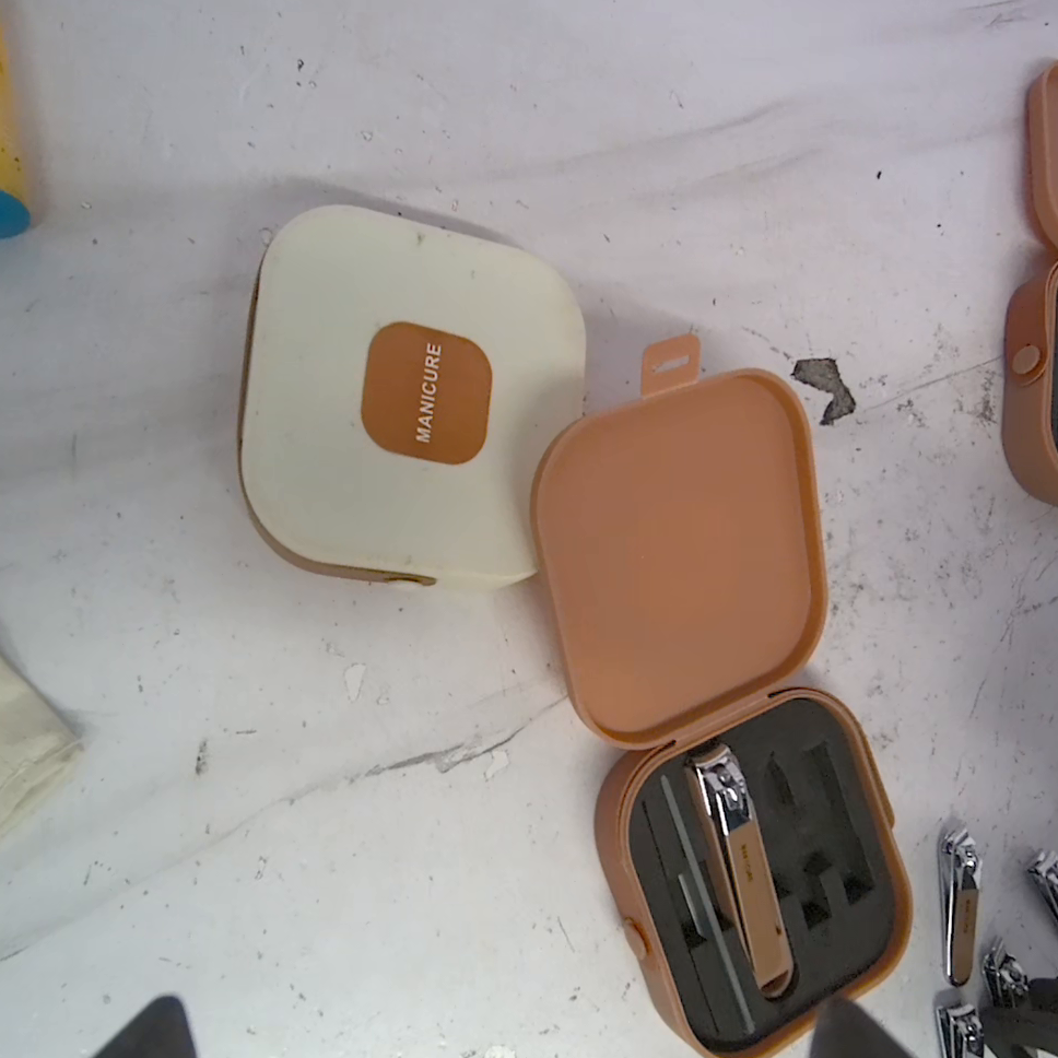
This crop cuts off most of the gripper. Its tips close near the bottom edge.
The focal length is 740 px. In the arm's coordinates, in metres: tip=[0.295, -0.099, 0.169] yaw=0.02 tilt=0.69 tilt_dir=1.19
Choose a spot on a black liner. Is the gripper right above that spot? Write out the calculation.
Black liner: at (830, 874)
Spot straight below the gripper: (372, 864)
Offset right in the picture ~ 0.168 m
Offset up in the picture ~ -0.009 m
Picture right, in the arm's axes = (cos(yaw), sin(yaw)) = (cos(0.02), sin(0.02)) = (1.000, 0.020)
Picture up, in the arm's axes = (-sin(yaw), cos(yaw)) = (-0.020, 1.000)
Move = offset right * picture right + offset up * picture up = 0.168 * (1.000, 0.020) + (-0.009) * (-0.020, 1.000) = (0.168, -0.006) m
Goal = tip + move = (0.295, -0.099) + (0.168, -0.006) = (0.463, -0.105) m
Length of the move = sqrt(0.168**2 + (-0.006)**2) = 0.168 m
Lined up (within 0.02 m)? 0.168 >= 0.02, so no
